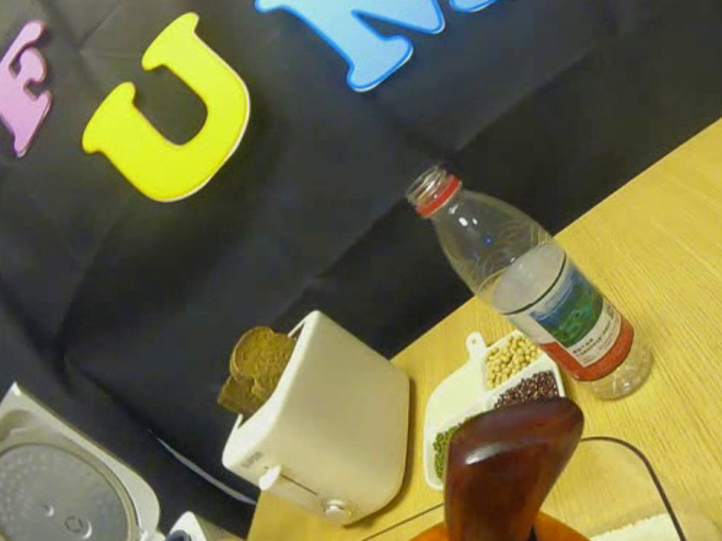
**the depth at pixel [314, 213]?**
around 77 centimeters

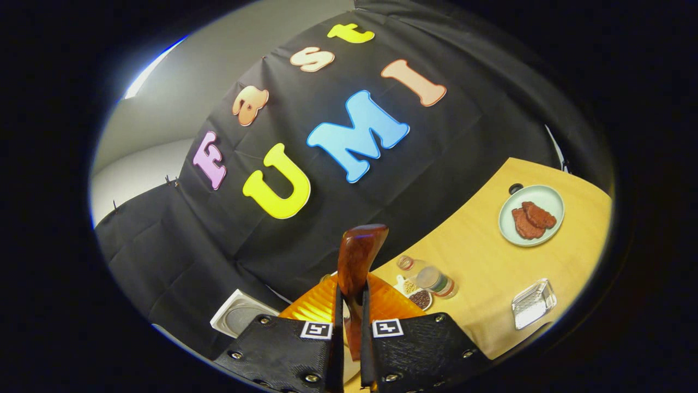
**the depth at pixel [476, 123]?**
around 55 centimeters

